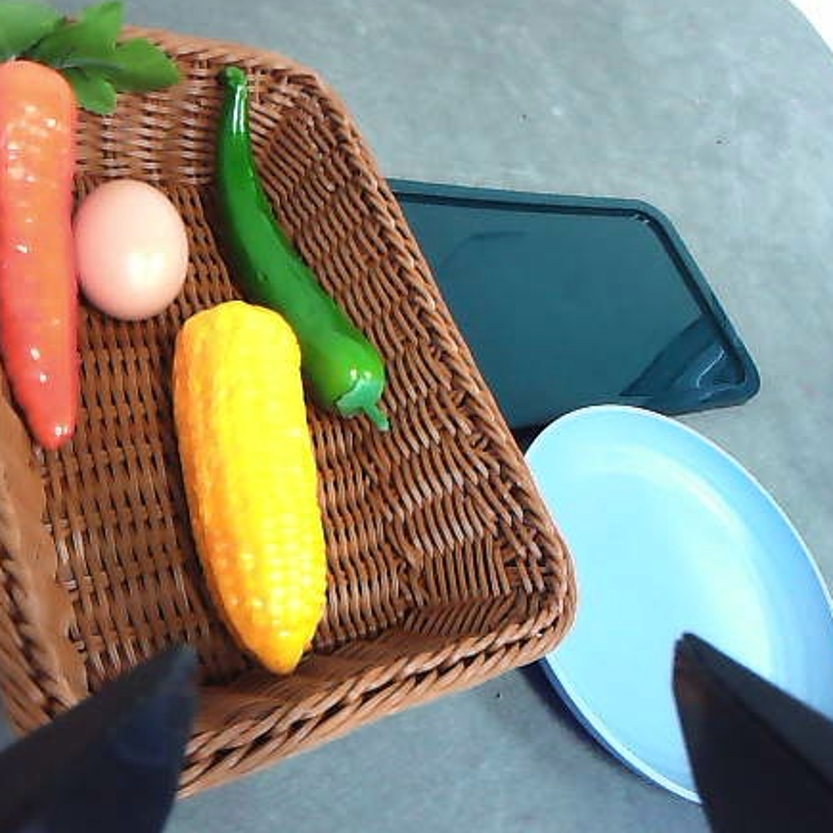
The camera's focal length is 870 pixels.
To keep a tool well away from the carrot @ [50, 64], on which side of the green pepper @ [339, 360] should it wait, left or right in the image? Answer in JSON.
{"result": "right"}

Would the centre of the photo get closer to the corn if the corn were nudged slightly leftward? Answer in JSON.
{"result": "no"}

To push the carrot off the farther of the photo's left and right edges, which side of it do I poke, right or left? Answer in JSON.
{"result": "left"}

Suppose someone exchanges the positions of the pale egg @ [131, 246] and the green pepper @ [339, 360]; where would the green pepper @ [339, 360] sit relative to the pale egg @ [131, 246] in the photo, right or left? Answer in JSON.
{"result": "left"}

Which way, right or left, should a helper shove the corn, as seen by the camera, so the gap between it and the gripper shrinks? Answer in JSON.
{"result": "right"}

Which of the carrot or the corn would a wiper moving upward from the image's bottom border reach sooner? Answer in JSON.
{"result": "the corn"}

